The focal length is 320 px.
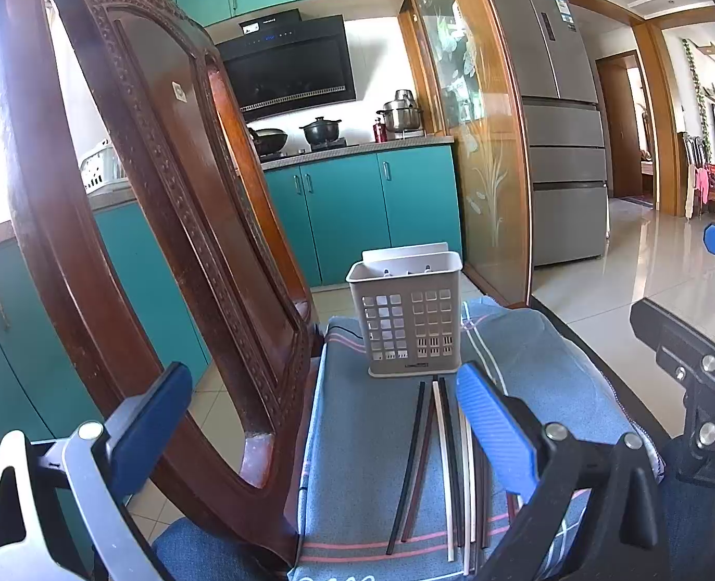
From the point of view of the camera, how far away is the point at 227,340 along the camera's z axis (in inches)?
9.42

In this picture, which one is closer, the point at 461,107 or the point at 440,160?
the point at 461,107

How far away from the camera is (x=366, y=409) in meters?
0.40

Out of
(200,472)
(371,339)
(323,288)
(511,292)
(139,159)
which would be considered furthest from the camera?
(323,288)

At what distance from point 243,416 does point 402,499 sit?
0.566ft

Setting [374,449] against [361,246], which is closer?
[374,449]

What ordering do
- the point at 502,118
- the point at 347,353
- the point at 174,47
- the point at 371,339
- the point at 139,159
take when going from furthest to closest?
the point at 502,118 → the point at 347,353 → the point at 371,339 → the point at 174,47 → the point at 139,159

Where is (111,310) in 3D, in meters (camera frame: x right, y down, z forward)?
(-0.117, 0.011, 0.121)

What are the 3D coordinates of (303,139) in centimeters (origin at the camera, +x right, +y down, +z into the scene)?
(-34.4, -100.5, 194.0)

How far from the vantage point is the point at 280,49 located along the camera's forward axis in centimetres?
149.3

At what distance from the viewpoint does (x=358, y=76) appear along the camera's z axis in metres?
1.85

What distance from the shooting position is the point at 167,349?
0.93 metres

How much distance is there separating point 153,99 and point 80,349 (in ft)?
0.68

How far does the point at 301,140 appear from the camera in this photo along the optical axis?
1.94 meters

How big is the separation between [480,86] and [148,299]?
1.51m

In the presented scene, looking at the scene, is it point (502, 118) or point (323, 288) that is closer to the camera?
point (502, 118)

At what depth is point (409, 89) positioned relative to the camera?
1.90 metres

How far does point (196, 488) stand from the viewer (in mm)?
135

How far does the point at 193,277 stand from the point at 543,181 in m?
1.84

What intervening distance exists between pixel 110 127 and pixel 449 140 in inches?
67.63

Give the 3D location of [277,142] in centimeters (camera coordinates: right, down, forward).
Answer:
(-46.7, -88.8, 173.0)

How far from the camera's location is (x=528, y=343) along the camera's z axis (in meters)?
0.43

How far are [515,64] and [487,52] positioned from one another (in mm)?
591
